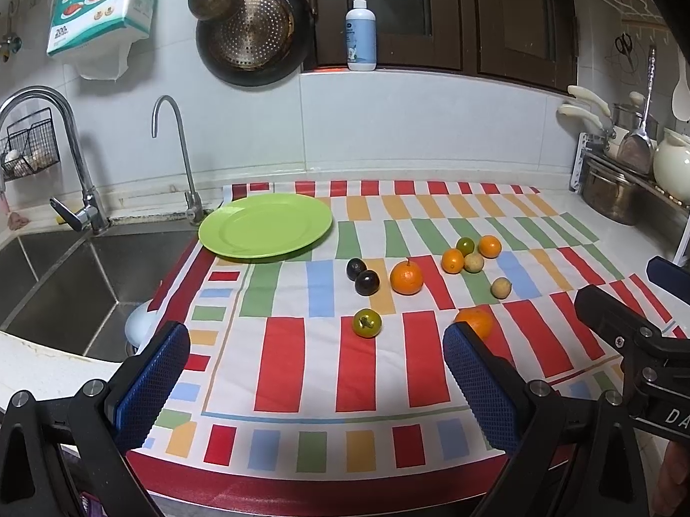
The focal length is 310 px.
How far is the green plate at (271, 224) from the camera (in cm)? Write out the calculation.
True size ≈ 21.7 cm
Edges: (199, 234), (331, 216)
Apparent size = √((331 - 199)² + (234 - 216)²) = 133 px
Depth = focal length · true size / apparent size = 310 · 21.7 / 133 = 50.6 cm
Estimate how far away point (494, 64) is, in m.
0.562
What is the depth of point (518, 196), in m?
0.586
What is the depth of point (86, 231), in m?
0.587
